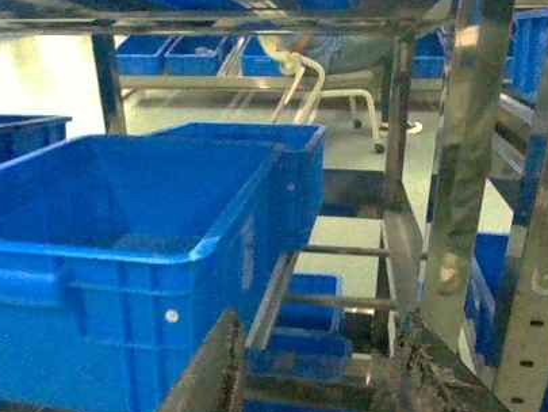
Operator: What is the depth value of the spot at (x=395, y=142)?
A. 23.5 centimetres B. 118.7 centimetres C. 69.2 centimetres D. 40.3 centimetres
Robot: B
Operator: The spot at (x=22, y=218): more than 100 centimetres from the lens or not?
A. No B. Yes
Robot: A
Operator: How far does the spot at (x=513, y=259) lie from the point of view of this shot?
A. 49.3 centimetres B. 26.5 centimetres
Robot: A
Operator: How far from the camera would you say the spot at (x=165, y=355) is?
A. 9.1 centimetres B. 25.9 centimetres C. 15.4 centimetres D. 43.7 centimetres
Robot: D
